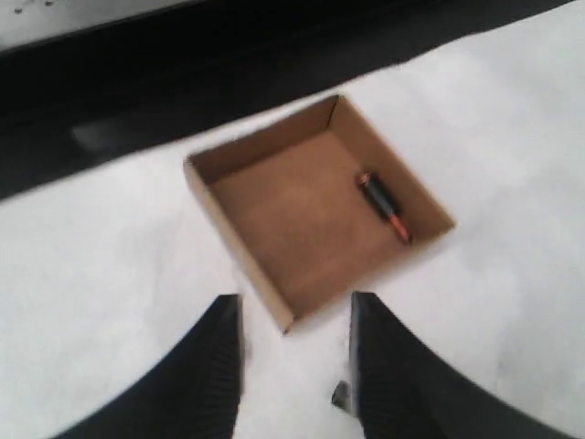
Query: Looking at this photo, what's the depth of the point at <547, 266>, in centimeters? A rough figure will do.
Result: 42 centimeters.
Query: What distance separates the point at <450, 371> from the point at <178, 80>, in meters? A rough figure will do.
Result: 0.45 meters.
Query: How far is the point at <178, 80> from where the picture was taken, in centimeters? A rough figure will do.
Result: 48 centimeters.
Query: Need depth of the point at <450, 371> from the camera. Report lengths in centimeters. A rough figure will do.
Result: 8 centimeters.
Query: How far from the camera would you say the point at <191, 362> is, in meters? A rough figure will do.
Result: 0.08 meters.
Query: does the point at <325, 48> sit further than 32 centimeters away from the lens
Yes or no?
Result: Yes.
